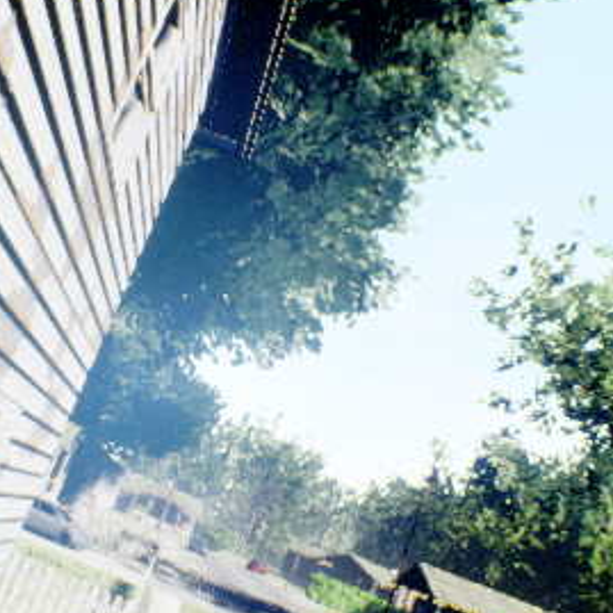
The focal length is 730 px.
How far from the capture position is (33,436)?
611 cm

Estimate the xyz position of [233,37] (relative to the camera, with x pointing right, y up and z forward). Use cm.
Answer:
(-91, 305, 865)

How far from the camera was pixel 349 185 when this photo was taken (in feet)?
48.5

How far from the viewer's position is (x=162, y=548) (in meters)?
58.4

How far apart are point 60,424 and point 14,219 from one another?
12.4 ft

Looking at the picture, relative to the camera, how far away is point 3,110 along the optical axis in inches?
129

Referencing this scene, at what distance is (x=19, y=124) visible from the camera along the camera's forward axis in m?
3.50

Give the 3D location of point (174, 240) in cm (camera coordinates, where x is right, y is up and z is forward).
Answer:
(-325, 151, 1731)

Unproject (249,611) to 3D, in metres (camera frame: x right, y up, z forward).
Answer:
(-3.01, -15.47, 35.43)

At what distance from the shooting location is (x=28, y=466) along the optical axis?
6353mm

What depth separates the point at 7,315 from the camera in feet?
14.2

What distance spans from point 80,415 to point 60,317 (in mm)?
58504

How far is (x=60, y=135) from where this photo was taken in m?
4.14

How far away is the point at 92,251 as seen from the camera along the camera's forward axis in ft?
19.2
